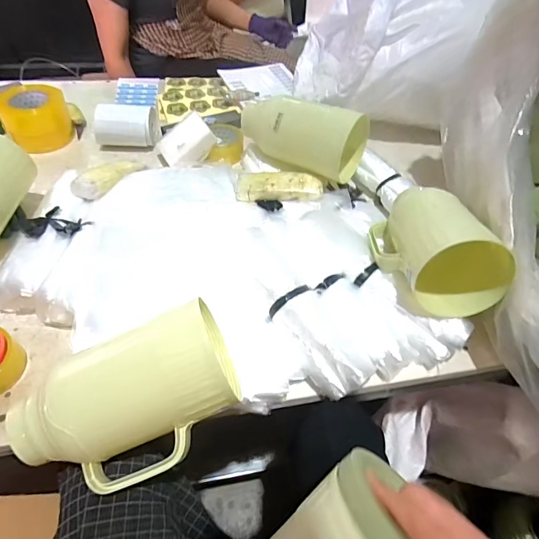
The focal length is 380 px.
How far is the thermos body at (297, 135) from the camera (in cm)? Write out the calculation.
Endpoints: (241, 112), (363, 153)
Real size ≈ 26.9 cm
Size in pixels = √((363 - 241)² + (153 - 112)²) = 129 px
Distance = focal length × real size / size in pixels = 380 × 26.9 / 129 = 79.2 cm
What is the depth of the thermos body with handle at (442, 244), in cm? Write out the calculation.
Endpoints: (393, 201), (497, 303)
Real size ≈ 23.7 cm
Size in pixels = √((497 - 393)² + (303 - 201)²) = 146 px
Distance = focal length × real size / size in pixels = 380 × 23.7 / 146 = 61.7 cm
